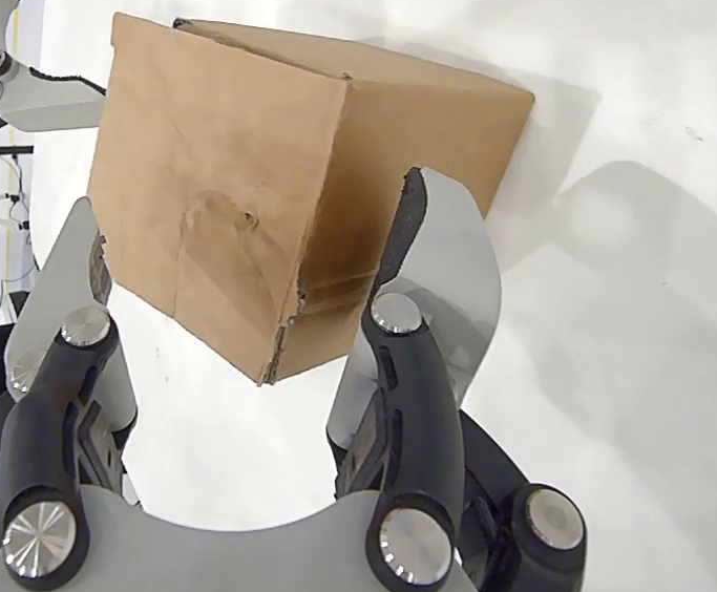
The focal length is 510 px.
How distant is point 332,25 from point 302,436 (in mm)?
193

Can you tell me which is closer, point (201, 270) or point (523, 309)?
point (201, 270)

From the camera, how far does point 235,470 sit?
321mm

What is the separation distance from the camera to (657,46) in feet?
0.42

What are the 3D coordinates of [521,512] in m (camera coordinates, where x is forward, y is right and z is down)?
(0.079, 0.021, 0.029)

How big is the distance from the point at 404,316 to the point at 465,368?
14mm

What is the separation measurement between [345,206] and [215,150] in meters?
0.03

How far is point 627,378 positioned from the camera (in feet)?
0.51

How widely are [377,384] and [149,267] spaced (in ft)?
0.26

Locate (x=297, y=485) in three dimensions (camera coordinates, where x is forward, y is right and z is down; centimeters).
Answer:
(27.6, -3.4, 9.6)

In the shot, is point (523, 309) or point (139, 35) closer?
point (139, 35)

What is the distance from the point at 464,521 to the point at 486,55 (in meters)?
0.13

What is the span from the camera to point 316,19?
197 mm

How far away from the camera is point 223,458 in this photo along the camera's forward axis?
33.0cm

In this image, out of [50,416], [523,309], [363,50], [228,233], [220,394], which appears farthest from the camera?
[220,394]

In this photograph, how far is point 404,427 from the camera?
77mm

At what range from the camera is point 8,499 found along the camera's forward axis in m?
0.06

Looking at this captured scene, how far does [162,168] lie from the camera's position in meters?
0.12

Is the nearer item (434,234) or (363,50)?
(434,234)

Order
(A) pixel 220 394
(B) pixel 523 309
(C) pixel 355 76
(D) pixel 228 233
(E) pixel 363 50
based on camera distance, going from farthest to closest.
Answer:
1. (A) pixel 220 394
2. (B) pixel 523 309
3. (E) pixel 363 50
4. (D) pixel 228 233
5. (C) pixel 355 76

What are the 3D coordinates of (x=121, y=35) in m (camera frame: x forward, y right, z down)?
(0.114, -0.062, -0.067)

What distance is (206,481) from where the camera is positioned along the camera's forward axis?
0.35 meters

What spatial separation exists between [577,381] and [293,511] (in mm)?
177
